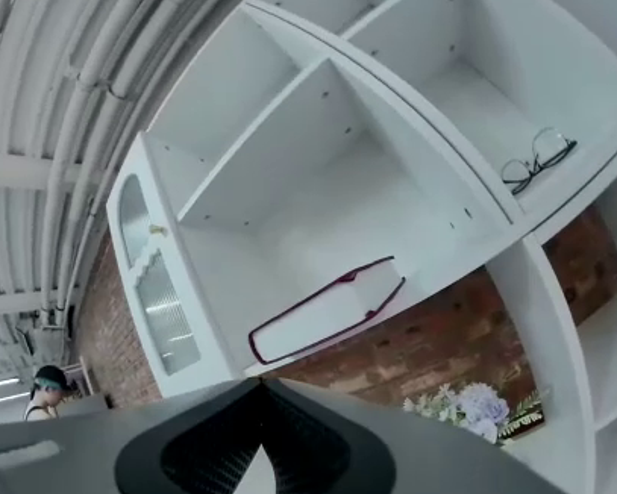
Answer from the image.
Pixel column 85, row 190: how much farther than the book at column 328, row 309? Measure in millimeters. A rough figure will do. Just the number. 753
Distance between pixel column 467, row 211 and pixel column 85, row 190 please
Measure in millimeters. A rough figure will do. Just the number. 1673
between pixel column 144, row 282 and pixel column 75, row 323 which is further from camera pixel column 75, row 323
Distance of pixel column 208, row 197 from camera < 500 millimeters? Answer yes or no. yes
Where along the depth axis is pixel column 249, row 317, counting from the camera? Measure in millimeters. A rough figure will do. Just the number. 410
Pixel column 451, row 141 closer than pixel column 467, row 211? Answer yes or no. yes
